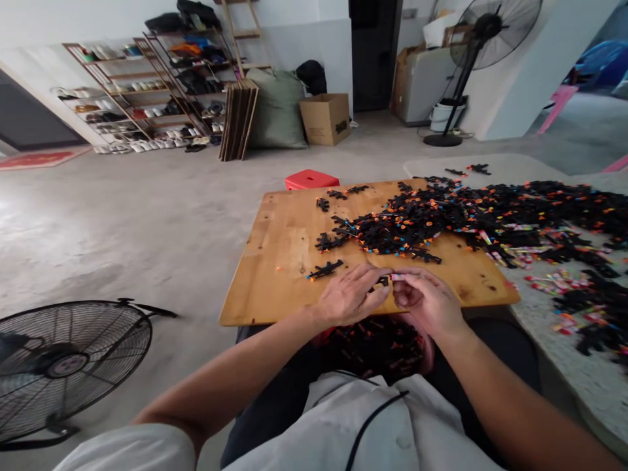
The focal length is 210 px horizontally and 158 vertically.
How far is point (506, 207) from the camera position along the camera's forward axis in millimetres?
526

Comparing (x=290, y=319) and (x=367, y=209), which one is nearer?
(x=290, y=319)

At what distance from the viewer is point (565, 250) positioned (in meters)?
0.475

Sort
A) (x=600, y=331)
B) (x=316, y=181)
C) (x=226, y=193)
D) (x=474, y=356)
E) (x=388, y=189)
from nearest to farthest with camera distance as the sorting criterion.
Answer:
1. (x=474, y=356)
2. (x=600, y=331)
3. (x=388, y=189)
4. (x=316, y=181)
5. (x=226, y=193)

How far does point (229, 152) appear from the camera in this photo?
2.517 m

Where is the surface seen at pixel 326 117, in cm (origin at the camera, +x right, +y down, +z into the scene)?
(14.5, -168.3, 225.8)

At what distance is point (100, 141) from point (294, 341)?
4004mm

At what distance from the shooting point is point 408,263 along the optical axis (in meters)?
0.517

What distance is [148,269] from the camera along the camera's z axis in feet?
4.508

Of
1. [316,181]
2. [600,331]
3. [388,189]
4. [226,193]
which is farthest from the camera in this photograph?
[226,193]

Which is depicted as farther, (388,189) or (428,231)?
(388,189)

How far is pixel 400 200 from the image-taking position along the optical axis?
2.266 ft

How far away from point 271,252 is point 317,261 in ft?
0.506

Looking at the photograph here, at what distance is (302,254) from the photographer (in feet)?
2.007

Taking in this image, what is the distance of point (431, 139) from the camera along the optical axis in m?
2.342

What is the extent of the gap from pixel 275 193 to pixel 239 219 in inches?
29.14

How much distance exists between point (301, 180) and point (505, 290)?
1169 mm

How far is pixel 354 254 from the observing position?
0.570 metres

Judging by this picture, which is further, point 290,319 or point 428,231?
point 428,231

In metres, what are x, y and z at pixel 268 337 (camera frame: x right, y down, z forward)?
(-0.065, 0.201, 0.315)

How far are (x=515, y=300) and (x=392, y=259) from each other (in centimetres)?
28.8

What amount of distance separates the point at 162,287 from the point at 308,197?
1.063m

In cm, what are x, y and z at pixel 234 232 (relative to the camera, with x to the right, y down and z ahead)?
(-52.1, -3.0, 147.2)
